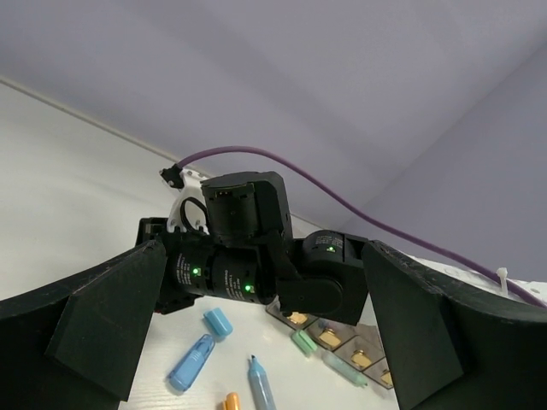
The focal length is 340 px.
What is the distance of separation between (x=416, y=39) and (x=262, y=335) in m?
0.701

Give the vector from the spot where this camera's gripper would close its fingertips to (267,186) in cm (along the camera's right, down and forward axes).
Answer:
(-0.1, -3.5, 12.4)

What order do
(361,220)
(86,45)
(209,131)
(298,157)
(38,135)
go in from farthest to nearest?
(361,220) → (298,157) → (209,131) → (86,45) → (38,135)

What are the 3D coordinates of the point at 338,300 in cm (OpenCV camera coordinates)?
(5.0, 7.2, 26.8)

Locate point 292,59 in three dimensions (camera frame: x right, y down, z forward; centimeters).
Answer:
(3.5, -31.1, 68.8)

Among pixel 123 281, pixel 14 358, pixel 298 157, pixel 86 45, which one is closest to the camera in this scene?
pixel 14 358

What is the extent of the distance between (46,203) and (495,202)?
90.3 cm

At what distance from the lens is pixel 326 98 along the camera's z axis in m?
0.772

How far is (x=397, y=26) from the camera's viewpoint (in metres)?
0.708

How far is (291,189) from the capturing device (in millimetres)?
936

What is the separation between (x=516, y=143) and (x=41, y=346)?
0.987 meters

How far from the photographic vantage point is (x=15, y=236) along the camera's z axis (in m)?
0.367

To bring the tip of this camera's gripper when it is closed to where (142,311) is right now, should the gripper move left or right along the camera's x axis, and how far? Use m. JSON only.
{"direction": "left", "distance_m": 0.045}

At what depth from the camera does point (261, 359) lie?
0.487 meters

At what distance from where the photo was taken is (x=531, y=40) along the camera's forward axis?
32.50 inches

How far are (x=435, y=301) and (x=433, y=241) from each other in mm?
877

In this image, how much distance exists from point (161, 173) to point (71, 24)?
0.387 m

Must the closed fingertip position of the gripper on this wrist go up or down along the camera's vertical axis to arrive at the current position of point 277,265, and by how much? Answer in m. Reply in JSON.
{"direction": "down", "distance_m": 0.030}

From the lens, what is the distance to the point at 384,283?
0.122 metres

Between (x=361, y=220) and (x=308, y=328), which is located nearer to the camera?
(x=308, y=328)

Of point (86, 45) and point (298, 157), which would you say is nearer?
point (86, 45)

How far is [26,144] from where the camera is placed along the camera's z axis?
472 millimetres

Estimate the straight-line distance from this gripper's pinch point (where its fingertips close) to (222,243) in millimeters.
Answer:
153

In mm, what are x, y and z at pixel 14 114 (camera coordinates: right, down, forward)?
(-393, -143, 499)

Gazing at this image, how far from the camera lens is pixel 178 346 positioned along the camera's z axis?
408mm

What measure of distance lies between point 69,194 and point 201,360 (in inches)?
11.37

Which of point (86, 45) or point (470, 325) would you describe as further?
point (86, 45)
